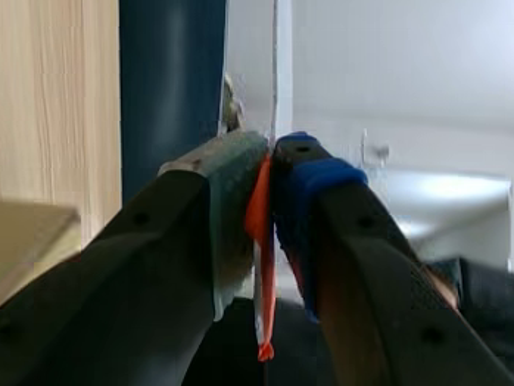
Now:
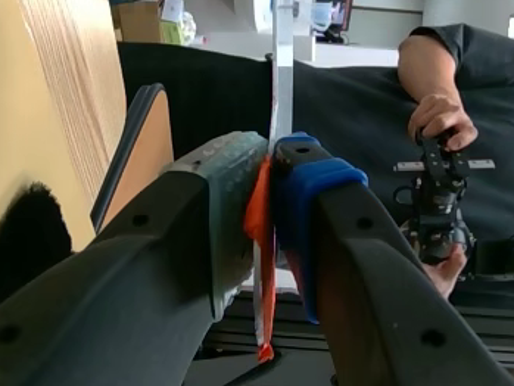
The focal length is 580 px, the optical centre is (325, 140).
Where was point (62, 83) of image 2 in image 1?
hidden
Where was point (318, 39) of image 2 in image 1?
hidden
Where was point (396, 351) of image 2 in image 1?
on the gripper
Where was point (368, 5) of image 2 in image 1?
hidden
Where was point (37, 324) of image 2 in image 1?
on the gripper
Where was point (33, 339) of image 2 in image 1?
on the gripper
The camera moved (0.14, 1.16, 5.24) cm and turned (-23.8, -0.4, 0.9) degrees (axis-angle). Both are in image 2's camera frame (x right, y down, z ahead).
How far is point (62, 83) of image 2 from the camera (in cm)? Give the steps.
Match in image 1: hidden, so can't triangulate
Estimated depth ≈ 43.6 cm
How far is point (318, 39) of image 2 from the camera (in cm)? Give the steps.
Match in image 1: hidden, so can't triangulate
Estimated depth ≈ 263.9 cm
